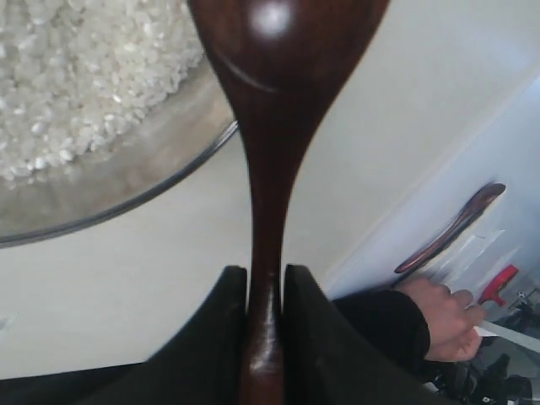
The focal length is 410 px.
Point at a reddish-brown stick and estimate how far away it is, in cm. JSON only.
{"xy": [451, 228], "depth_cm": 55.6}
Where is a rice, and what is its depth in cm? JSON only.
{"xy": [76, 76], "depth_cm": 12.3}
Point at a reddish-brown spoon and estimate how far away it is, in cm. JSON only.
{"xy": [278, 101], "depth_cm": 7.9}
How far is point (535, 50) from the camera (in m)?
0.38
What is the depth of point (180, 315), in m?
0.33
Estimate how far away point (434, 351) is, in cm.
54.1
